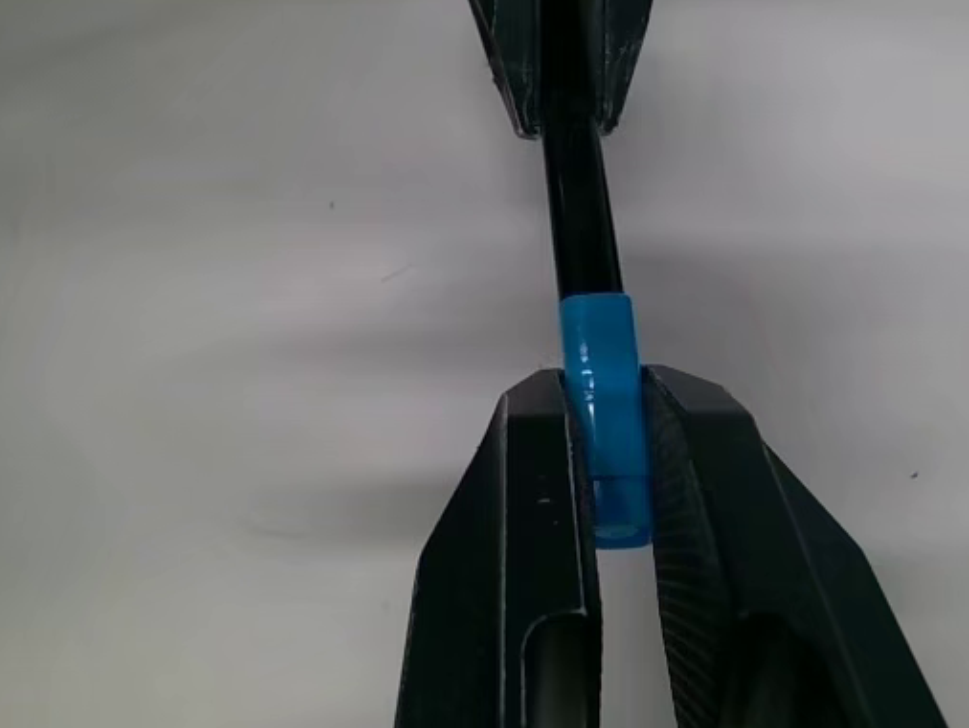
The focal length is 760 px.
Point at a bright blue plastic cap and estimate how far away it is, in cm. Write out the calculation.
Position in the image: (598, 355)
Edges: (596, 293), (619, 549)
Span in pixels = √((619 - 596)² + (549 - 293)²) = 257 px
Physical span ≈ 3.3 cm
Distance from the camera = focal length × physical span / span in pixels = 760 × 3.3 / 257 = 9.8 cm
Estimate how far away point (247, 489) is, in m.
0.163
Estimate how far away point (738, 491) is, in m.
0.068
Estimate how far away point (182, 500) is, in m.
0.160
